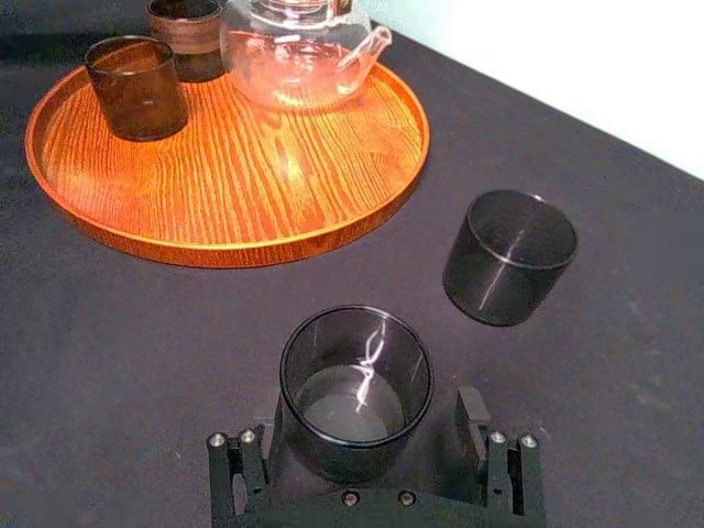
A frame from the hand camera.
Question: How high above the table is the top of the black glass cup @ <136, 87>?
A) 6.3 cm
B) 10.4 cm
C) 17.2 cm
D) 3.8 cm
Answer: A

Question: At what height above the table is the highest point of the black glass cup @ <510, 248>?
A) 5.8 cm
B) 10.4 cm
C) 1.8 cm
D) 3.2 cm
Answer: A

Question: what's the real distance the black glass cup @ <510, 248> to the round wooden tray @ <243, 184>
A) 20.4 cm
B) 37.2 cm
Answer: A

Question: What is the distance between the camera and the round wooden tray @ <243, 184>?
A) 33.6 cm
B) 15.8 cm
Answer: A

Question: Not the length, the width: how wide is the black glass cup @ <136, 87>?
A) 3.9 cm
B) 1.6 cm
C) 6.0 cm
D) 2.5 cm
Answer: C

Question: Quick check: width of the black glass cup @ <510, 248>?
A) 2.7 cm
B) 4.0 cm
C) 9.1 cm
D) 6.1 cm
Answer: D

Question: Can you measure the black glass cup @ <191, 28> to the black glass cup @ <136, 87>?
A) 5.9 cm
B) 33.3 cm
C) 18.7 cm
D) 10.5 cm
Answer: D

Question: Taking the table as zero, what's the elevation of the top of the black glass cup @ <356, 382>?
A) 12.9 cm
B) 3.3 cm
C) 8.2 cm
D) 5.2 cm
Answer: D

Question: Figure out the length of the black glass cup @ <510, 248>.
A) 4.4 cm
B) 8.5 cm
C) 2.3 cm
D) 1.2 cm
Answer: B

